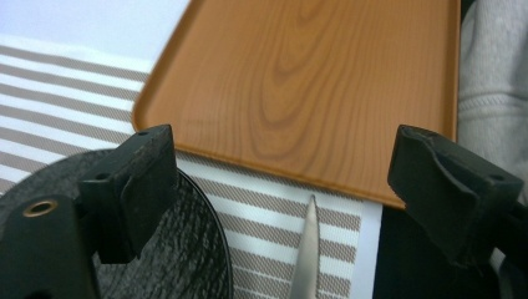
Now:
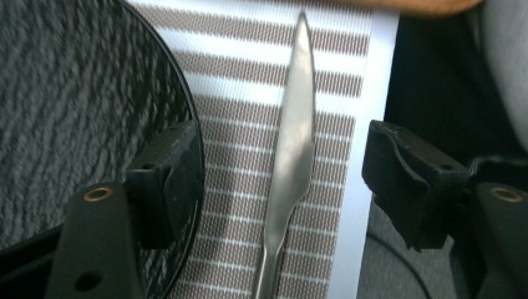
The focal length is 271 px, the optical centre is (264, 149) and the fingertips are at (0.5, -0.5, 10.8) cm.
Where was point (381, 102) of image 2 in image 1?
[371, 269]
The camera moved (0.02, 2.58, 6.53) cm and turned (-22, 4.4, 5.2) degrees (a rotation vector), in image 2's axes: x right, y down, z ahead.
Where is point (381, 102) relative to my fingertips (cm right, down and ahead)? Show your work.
In image 1: (371, 269)
Lens distortion: small
Corrected for the turn = (371, 269) rotated by (22, -4.4, -5.2) degrees = (345, 148)
Disparity in y = 148 - 102 = 46 px
Pixels from centre = 148 - 149 = -1 px
Depth = (focal length · move down - pixels from centre · move ahead) / disparity = (271 · 2.58 - (-1) · 6.53) / 46 = (699.18 - (-6.53)) / 46 = 705.71 / 46 = 15.3 cm
Right of the camera = (x - centre x) · depth / focal length = (381 - 264) · 15.3 / 271 = 6.6 cm
Down from the camera = (y - centre y) · depth / focal length = (102 - 149) · 15.3 / 271 = -2.7 cm
From the fingertips = (right, down, depth) - fingertips = (6.6, -2.7, 15.3) - (0.5, -0.5, 10.8) = (6.1, -2.2, 4.5) cm
Between the fingers? no
